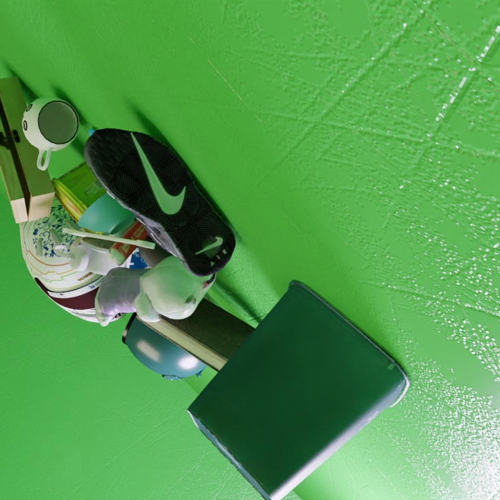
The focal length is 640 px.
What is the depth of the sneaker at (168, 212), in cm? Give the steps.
Opposite edges: (97, 129), (227, 263)
True size across the view ~ 26.3 cm
Size in the image = sqrt((227 - 97)**2 + (263 - 129)**2) = 187 px
Distance from the camera = focal length * true size / size in the image = 640 * 26.3 / 187 = 90.0 cm
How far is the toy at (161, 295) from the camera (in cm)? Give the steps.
Opposite edges: (97, 293), (213, 282)
True size across the view ~ 19.9 cm
Size in the image = sqrt((213 - 97)**2 + (293 - 282)**2) = 117 px
Distance from the camera = focal length * true size / size in the image = 640 * 19.9 / 117 = 108.9 cm
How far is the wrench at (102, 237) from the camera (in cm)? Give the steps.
Opposite edges: (61, 230), (155, 246)
True size across the view ~ 16.4 cm
Size in the image = sqrt((155 - 61)**2 + (246 - 230)**2) = 95 px
Distance from the camera = focal length * true size / size in the image = 640 * 16.4 / 95 = 110.5 cm
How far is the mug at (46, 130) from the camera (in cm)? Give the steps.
Opposite edges: (43, 97), (43, 171)
True size across the view ~ 12.3 cm
Size in the image = 171 - 97 = 74 px
Distance from the camera = focal length * true size / size in the image = 640 * 12.3 / 74 = 106.4 cm
